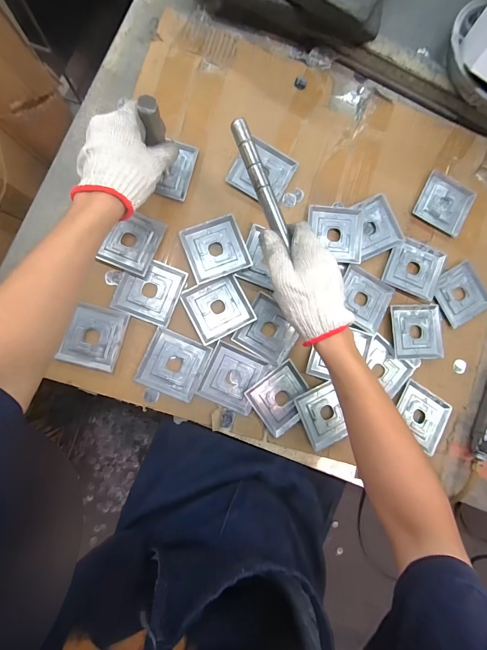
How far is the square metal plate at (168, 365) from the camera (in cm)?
45.0
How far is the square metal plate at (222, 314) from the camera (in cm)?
45.6
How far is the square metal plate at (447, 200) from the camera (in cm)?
51.3
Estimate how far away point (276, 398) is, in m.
0.455
